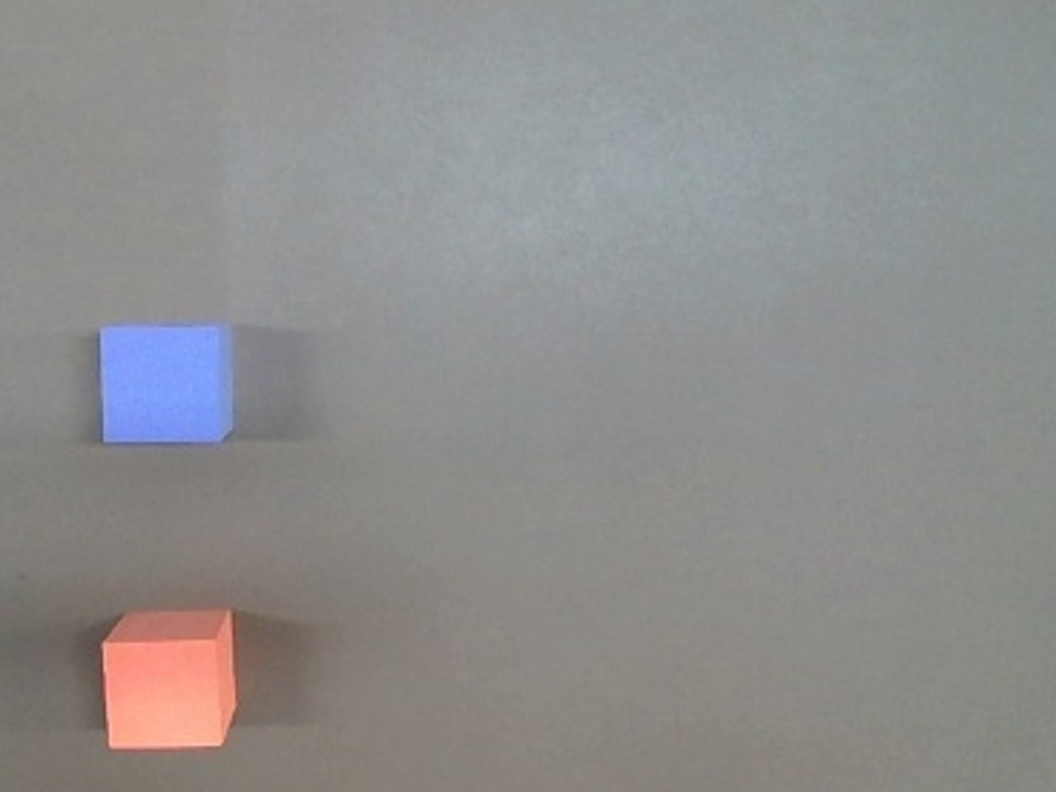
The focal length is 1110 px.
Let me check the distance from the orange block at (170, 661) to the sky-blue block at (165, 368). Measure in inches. Looks like 6.2 inches.
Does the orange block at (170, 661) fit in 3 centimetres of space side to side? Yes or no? No
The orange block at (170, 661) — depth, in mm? Close to 596 millimetres.
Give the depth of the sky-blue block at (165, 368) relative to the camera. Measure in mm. Maybe 568 millimetres.
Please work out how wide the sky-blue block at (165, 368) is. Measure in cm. Best guess: 6.6 centimetres.
